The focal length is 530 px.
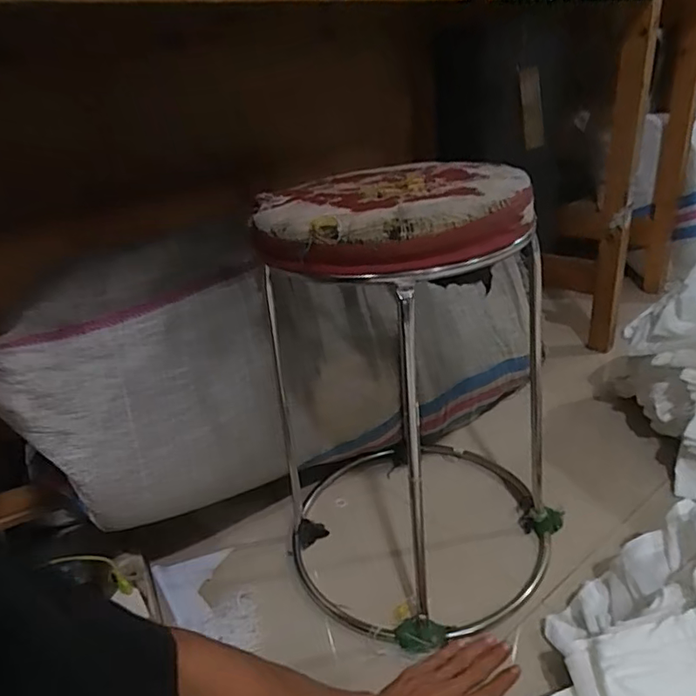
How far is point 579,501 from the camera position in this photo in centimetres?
76.8

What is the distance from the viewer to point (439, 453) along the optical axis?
901mm

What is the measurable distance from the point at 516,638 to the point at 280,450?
0.364 meters

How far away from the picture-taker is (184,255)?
2.096 feet

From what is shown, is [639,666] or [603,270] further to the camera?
[603,270]

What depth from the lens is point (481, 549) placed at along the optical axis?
0.710 meters

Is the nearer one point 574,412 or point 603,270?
point 574,412

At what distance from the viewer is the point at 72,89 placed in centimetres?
79.4

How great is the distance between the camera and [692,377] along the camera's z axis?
0.762 metres

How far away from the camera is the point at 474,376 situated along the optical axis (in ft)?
2.992

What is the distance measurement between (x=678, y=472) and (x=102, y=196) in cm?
105.9

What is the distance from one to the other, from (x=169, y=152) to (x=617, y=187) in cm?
83.6

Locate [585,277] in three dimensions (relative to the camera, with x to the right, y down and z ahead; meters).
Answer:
(0.504, -0.148, 1.138)

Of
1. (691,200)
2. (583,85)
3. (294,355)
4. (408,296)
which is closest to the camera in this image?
(408,296)

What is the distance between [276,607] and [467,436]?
47.5 cm

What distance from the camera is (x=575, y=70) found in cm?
142.7

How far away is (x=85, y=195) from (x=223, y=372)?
0.569 meters

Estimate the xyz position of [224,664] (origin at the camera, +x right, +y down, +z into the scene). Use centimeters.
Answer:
(-8.8, 22.6, 37.4)

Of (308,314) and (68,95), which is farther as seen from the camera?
(68,95)

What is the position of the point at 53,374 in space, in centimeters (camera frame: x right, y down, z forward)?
(-28.6, 2.6, 52.0)

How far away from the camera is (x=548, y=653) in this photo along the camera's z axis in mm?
576

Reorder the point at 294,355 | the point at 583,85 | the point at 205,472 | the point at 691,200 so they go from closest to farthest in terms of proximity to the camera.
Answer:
1. the point at 205,472
2. the point at 294,355
3. the point at 691,200
4. the point at 583,85

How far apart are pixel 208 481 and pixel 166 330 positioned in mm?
191
